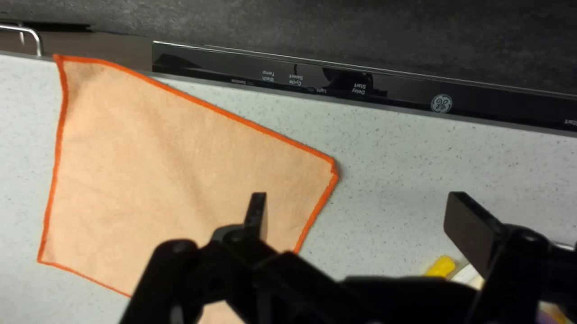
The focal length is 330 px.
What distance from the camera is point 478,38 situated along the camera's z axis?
40.30 inches

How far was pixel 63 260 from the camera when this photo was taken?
1.332 feet

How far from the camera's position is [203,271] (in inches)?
4.35

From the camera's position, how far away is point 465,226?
0.464ft

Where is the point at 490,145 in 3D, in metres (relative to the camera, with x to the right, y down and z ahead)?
(0.174, -0.015, 0.288)

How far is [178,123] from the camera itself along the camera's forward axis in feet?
1.049

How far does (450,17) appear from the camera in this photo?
101.5 cm

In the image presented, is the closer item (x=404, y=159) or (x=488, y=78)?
(x=404, y=159)

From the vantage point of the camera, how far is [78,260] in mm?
403

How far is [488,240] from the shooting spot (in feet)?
0.414

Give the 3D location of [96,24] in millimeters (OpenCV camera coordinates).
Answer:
(-703, -504, 1202)

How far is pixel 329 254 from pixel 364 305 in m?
0.284

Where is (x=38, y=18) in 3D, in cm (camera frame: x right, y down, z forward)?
(-94.3, -54.2, 124.4)

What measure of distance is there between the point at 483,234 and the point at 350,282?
0.068m

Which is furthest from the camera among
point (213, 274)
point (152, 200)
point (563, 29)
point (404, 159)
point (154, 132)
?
point (563, 29)

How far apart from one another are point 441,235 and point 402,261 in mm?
49

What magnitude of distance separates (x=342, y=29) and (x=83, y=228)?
37.47 inches

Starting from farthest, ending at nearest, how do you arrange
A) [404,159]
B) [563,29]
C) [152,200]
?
[563,29] → [152,200] → [404,159]

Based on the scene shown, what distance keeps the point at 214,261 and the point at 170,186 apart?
254 millimetres

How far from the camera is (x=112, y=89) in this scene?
0.318 m

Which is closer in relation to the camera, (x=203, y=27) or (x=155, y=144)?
(x=155, y=144)

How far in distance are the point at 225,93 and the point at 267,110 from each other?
0.042 metres

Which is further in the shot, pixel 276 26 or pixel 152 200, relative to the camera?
pixel 276 26
